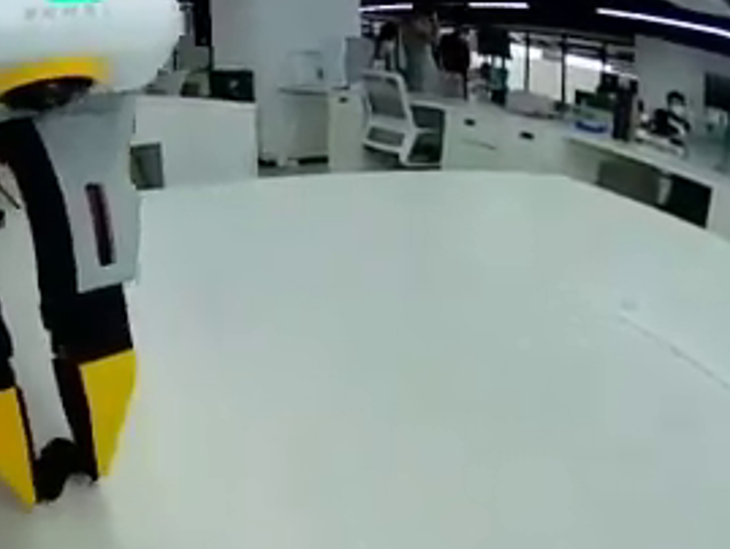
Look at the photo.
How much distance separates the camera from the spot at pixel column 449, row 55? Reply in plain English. The z-distance from the camera to the spot at pixel column 449, row 55 is 491.7 cm.
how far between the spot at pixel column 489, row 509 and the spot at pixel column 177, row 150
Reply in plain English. The actual distance between the spot at pixel column 489, row 509 and the spot at pixel column 177, row 150 is close to 206.8 cm.
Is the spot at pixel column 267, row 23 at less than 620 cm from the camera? Yes
